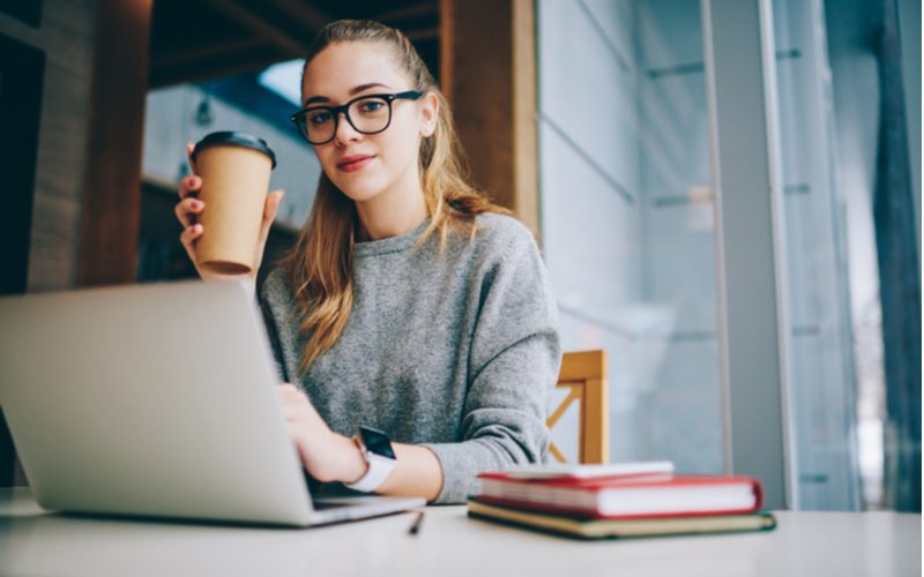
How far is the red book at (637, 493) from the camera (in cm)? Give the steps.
Edges: (475, 496), (764, 496)
Physical span: about 21.6 cm
Apparent span = 764 - 475 = 289 px
Focal length: about 790 px
Depth = focal length * physical span / apparent span = 790 * 21.6 / 289 = 59.0 cm
